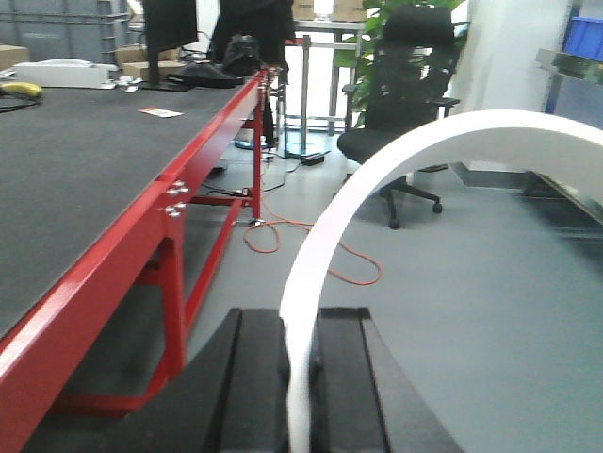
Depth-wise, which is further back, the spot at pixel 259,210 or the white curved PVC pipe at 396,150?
the spot at pixel 259,210
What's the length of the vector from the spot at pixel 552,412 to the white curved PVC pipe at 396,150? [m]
1.932 meters
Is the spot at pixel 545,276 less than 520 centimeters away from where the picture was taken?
yes
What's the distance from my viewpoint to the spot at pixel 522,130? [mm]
126 millimeters
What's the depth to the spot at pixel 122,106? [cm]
135.0 centimeters
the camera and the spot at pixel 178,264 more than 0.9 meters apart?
yes
